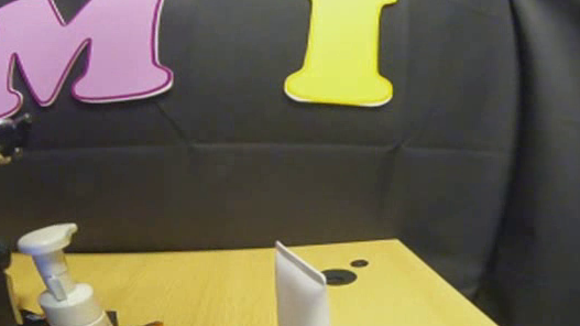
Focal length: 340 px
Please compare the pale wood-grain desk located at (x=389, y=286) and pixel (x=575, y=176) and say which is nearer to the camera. Going with the pale wood-grain desk located at (x=389, y=286).
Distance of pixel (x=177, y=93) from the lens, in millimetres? 469mm or so.
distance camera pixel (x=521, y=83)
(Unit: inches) Close to 21.5in.
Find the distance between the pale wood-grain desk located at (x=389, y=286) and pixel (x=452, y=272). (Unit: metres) About 0.351m.
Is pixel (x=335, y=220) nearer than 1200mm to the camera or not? Yes.
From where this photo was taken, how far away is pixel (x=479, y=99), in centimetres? Roughly 54.1cm.
